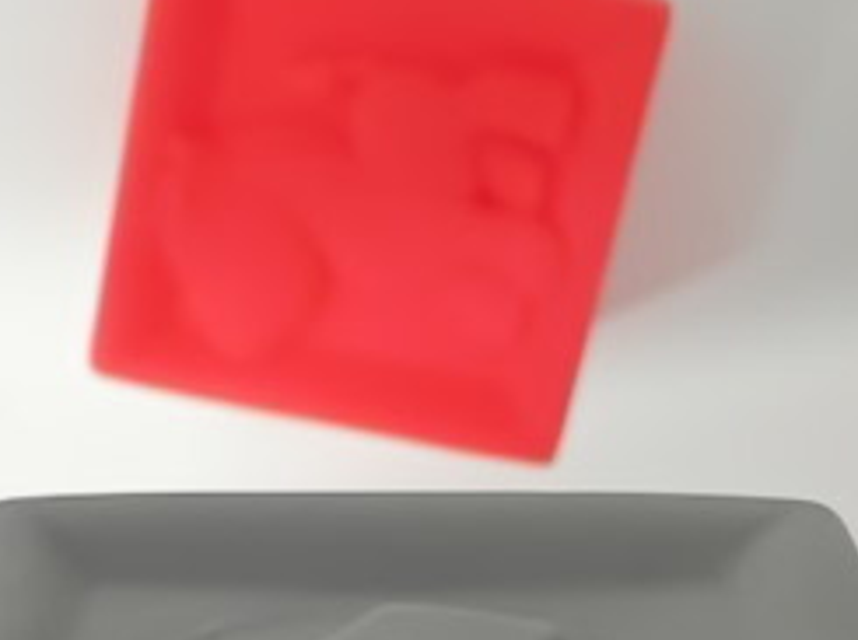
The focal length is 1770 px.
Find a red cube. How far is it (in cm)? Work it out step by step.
Position in the image: (386, 110)
Endpoints: (131, 118), (613, 225)
Apparent span = √((613 - 131)² + (225 - 118)²) = 494 px
Real span ≈ 5.3 cm
Distance from the camera = focal length × real span / apparent span = 1770 × 5.3 / 494 = 19.0 cm
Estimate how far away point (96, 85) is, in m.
0.239
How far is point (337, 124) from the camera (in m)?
0.189
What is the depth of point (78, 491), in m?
0.256
